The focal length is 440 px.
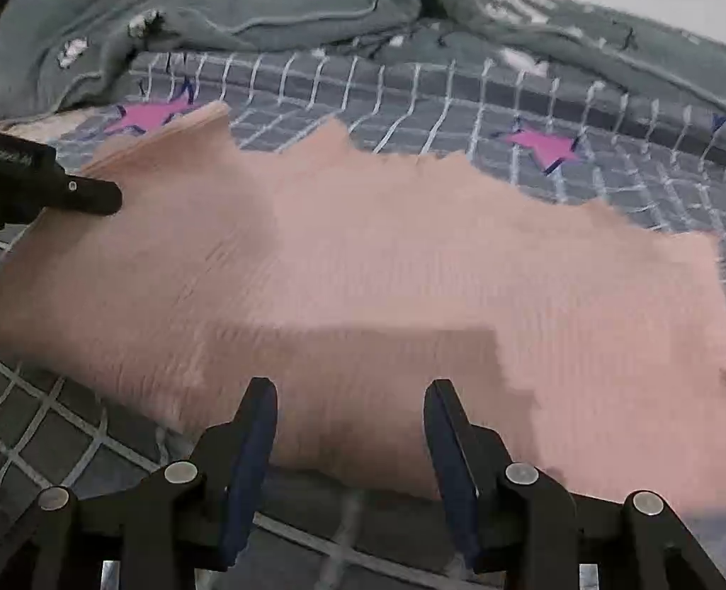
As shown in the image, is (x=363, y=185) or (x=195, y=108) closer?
(x=363, y=185)

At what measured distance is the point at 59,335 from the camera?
0.533 ft

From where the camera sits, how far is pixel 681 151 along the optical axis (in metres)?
0.409

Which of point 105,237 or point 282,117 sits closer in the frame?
point 105,237

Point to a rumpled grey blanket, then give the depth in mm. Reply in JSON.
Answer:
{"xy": [377, 10], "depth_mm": 505}

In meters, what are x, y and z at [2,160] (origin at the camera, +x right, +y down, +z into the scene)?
(-0.148, -0.054, 0.128)

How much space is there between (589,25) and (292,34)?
428mm

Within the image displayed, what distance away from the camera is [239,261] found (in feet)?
0.664

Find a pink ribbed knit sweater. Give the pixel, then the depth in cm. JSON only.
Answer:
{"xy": [377, 287], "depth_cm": 19.2}

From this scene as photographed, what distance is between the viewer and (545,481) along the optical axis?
73 mm

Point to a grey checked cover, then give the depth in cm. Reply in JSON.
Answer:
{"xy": [661, 138], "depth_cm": 40.9}

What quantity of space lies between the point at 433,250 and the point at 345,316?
0.065 meters

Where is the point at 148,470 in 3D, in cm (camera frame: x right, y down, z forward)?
(-9.4, 7.9, 16.5)

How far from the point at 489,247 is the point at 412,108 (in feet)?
1.136

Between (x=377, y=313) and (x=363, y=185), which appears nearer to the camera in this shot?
(x=377, y=313)

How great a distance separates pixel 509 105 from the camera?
471mm

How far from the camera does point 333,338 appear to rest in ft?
0.547

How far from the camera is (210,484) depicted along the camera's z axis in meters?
0.075

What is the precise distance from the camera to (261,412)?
100mm

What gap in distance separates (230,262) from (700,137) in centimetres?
52.6
